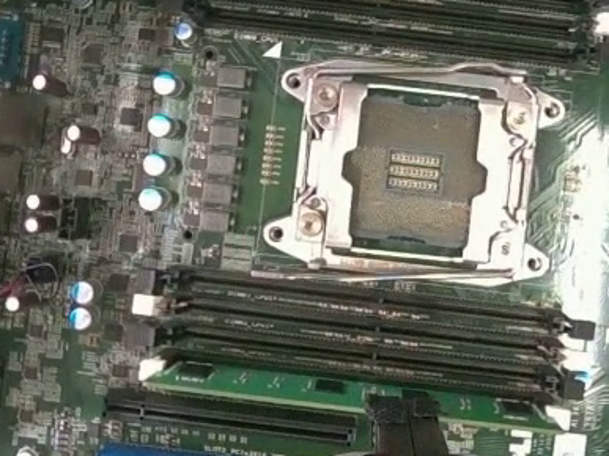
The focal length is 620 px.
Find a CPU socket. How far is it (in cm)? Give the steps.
Pixel: (416, 154)
Edges: (411, 278), (418, 67)
Size in pixels = √((418 − 411)² + (278 − 67)²) = 211 px
Physical size ≈ 7.8 cm
Depth = focal length × physical size ÷ size in pixels = 620 × 7.8 ÷ 211 = 22.9 cm
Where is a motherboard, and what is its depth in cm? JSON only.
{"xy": [350, 159], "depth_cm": 22.7}
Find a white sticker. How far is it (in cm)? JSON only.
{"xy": [570, 445], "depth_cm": 22.9}
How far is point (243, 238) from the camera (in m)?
0.23
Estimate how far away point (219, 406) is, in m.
0.23
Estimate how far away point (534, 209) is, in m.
0.23
